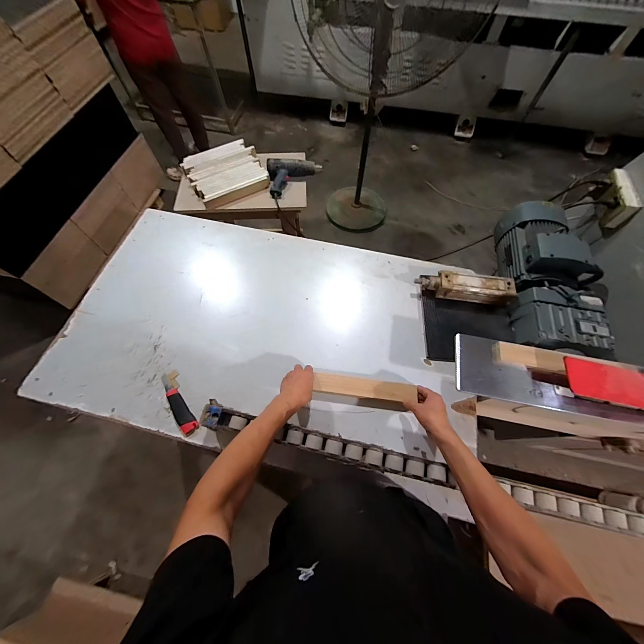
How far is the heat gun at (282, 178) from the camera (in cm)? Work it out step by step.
Opposite edges: (266, 169), (322, 169)
Actual size parallel to the image plane ≈ 24.8 cm
Apparent size = 322 - 266 = 56 px
Focal length ≈ 270 px
Depth = focal length * actual size / apparent size = 270 * 24.8 / 56 = 119.6 cm
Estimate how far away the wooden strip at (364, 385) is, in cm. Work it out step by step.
Opposite edges: (313, 382), (417, 394)
Actual size parallel to the image plane ≈ 27.0 cm
Apparent size = sqrt((417 - 313)^2 + (394 - 382)^2) = 105 px
Depth = focal length * actual size / apparent size = 270 * 27.0 / 105 = 69.4 cm
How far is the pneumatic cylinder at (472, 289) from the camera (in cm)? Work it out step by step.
Opposite edges: (415, 281), (516, 294)
Actual size parallel to the image plane ≈ 30.1 cm
Apparent size = sqrt((516 - 415)^2 + (294 - 281)^2) = 102 px
Depth = focal length * actual size / apparent size = 270 * 30.1 / 102 = 79.7 cm
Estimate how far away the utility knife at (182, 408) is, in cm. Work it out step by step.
Opposite edges: (166, 374), (192, 434)
Actual size parallel to the image plane ≈ 16.9 cm
Apparent size = sqrt((192 - 166)^2 + (434 - 374)^2) = 65 px
Depth = focal length * actual size / apparent size = 270 * 16.9 / 65 = 70.2 cm
